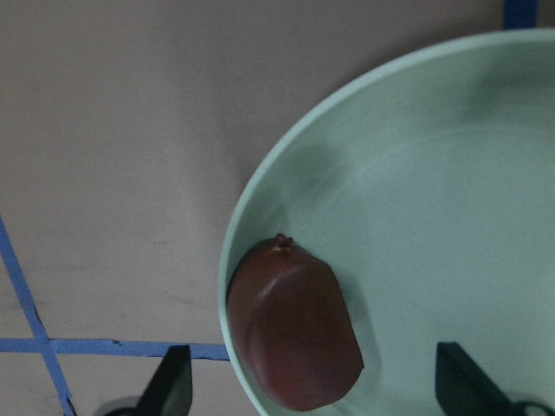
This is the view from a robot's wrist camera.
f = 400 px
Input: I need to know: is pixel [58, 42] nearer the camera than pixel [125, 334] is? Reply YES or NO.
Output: YES
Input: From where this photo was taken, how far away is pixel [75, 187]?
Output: I'd estimate 18.8 centimetres.
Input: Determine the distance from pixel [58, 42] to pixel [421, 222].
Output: The distance is about 16.4 centimetres.
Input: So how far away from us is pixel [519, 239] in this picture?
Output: Pixel [519, 239] sits about 14.8 centimetres away.
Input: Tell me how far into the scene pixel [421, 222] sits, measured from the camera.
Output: 15.3 centimetres or so.
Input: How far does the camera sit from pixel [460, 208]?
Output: 14.8 centimetres or so.
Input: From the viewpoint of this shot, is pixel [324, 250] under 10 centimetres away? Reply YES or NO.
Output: NO
